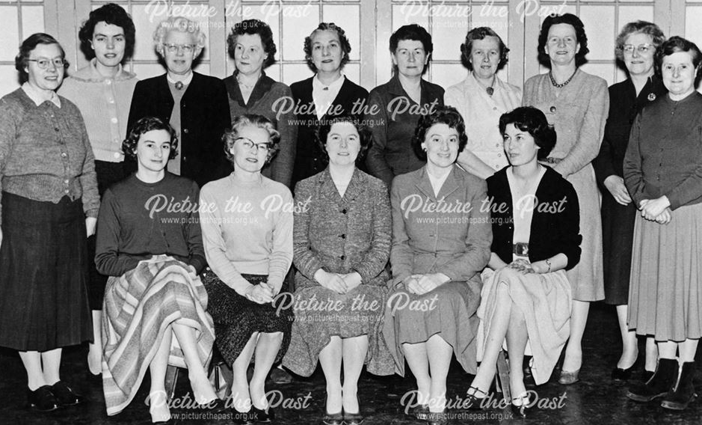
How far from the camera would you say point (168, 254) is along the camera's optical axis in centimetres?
369

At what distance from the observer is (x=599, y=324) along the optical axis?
5.32m

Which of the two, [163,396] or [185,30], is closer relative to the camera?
[163,396]

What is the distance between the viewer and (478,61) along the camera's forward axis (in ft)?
14.0

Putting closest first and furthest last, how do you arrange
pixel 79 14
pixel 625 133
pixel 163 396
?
pixel 163 396 < pixel 625 133 < pixel 79 14

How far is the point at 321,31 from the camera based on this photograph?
14.2ft

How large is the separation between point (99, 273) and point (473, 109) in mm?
2214

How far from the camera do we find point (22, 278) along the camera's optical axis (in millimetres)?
3617

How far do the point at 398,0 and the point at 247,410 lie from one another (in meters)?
3.56

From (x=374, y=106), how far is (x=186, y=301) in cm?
157

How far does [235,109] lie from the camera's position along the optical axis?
430 cm

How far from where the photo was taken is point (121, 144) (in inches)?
167

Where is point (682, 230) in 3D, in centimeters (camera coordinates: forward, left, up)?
(366, -163, -9)

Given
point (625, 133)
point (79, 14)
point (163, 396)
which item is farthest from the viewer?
point (79, 14)

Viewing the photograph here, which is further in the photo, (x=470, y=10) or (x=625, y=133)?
(x=470, y=10)

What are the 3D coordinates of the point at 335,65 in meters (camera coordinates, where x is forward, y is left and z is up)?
(4.35, 0.09, 0.85)

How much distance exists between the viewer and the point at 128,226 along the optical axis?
3.66 m

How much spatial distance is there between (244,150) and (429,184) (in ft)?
3.08

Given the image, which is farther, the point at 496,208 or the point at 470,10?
the point at 470,10

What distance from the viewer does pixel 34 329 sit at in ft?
11.9

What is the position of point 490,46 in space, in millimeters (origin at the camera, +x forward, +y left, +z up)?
(4237, -793, 943)

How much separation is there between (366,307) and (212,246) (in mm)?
808

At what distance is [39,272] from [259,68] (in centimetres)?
166
